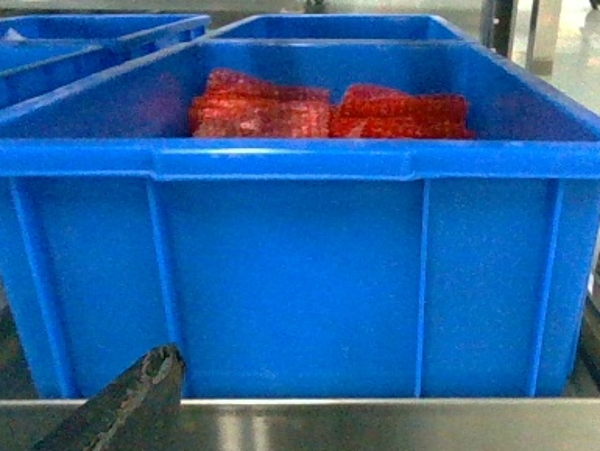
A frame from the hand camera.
Does the spot at column 402, row 325 lie beyond 20 centimetres of the camera? True or false?

True.

How far away does the spot at column 340, row 378 sit from the point where this was shot (centimetres)? Number only.

35.6

From where the camera stands, is the spot at column 592, row 344 or the spot at column 192, row 431 closer?

spot at column 192, row 431

Quick one: depth of the spot at column 259, row 175 (centimetres)? Number only.

29.3

Estimate depth: the spot at column 209, row 292. Answer in centimetres. Number only.

33.9

How far into the scene is the spot at column 427, row 436, counting from the camera (centimetres)? Number only.

35.4

what is distance between the spot at column 592, row 344 and the spot at column 340, row 378
Answer in centimetres. Number only.

19.6

how far away is the spot at column 209, row 292 from the spot at column 192, row 431
Answer in centimetres. Number only.

8.7

